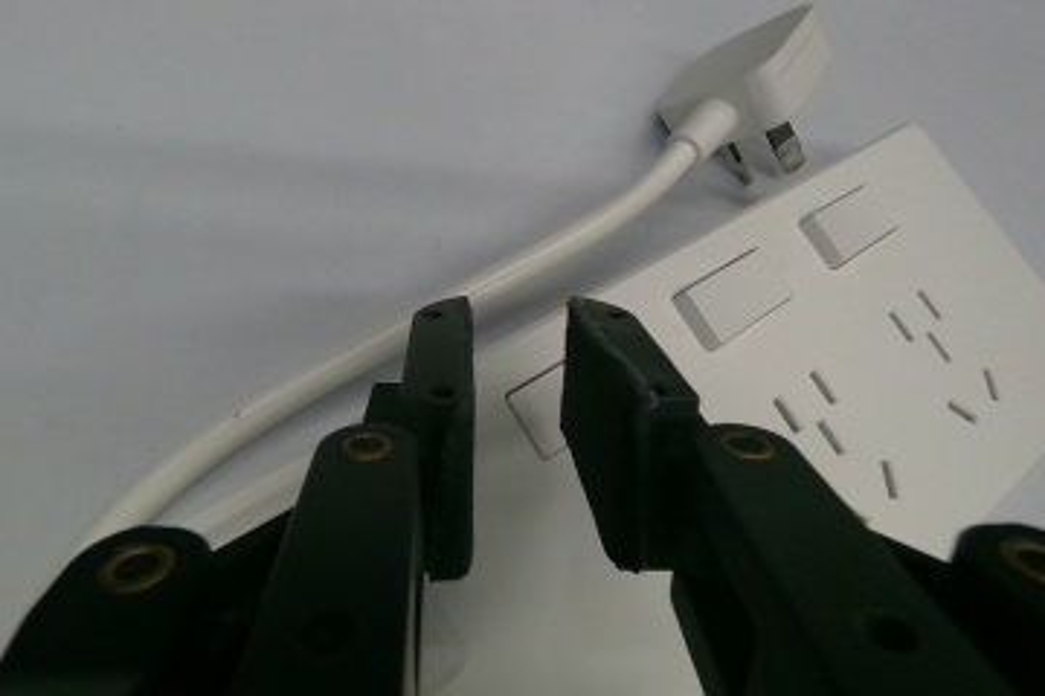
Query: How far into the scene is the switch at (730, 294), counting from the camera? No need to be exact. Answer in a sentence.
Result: The distance between the lens and the switch at (730, 294) is 5 inches.
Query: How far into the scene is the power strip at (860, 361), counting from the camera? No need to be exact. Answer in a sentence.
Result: The distance between the lens and the power strip at (860, 361) is 5 inches.
